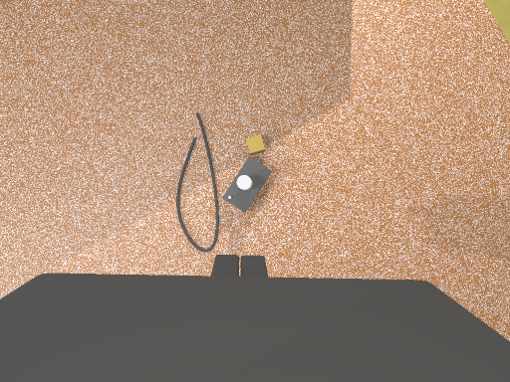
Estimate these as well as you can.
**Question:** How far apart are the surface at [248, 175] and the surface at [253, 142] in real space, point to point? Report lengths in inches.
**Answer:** 2.4 inches

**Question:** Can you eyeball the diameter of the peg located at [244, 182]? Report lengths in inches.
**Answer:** 0.9 inches

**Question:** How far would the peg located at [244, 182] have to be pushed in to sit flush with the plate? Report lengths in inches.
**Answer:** 1.7 inches

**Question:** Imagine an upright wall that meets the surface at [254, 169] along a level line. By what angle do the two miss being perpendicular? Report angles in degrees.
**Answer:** 0°

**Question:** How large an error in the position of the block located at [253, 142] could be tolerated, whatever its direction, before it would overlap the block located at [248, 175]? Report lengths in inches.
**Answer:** 0.2 inches

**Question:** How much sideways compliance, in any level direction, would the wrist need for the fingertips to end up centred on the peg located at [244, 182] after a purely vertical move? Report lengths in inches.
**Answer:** 2.4 inches

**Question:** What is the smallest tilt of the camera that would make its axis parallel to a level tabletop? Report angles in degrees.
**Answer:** 88°

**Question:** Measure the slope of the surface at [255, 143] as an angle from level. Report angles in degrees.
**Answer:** 0°

